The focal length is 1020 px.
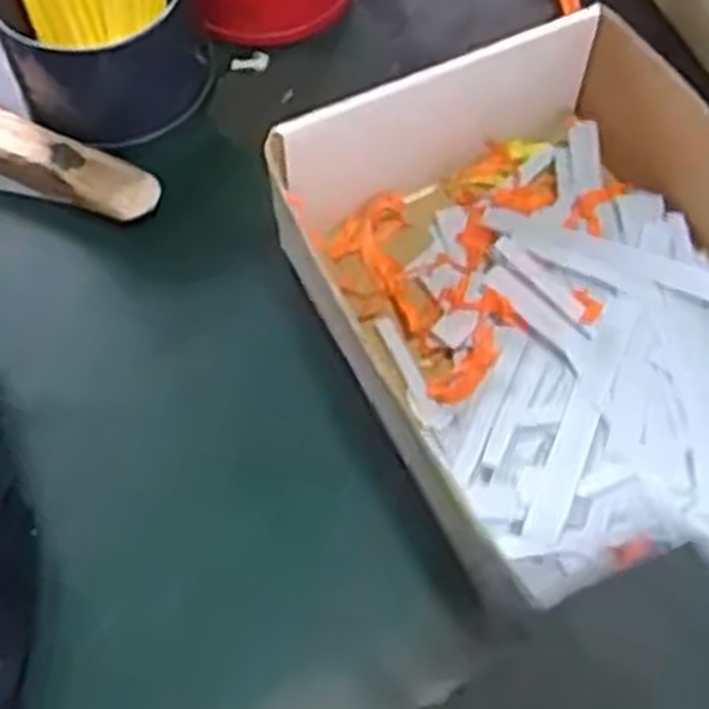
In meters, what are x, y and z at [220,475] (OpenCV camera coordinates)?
(-0.058, 0.052, 0.454)

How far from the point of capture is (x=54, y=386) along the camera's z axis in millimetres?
467

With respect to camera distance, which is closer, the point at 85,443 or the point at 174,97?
the point at 85,443

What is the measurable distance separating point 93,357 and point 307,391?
0.100 m

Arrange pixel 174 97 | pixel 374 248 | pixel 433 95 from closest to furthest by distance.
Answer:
pixel 433 95 → pixel 374 248 → pixel 174 97

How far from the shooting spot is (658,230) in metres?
0.455

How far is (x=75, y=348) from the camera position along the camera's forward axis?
0.474 meters

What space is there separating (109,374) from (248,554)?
0.106 meters

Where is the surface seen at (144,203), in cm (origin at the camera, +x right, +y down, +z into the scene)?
(-10.0, -7.2, 48.3)

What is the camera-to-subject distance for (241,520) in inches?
17.52

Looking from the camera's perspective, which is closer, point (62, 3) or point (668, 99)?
point (668, 99)

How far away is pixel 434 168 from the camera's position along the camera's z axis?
480 millimetres

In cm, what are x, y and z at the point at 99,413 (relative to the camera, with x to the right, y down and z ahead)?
(-11.4, 2.6, 46.4)

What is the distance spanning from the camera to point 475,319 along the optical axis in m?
0.448

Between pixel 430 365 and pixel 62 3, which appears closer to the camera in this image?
pixel 430 365

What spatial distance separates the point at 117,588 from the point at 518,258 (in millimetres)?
221

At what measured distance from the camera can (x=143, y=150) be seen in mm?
514

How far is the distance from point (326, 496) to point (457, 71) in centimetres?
19.0

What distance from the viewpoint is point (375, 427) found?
449mm

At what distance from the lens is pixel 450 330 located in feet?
1.474

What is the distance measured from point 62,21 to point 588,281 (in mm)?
290

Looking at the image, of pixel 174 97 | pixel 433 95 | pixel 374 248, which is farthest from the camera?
pixel 174 97

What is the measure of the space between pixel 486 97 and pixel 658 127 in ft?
0.258
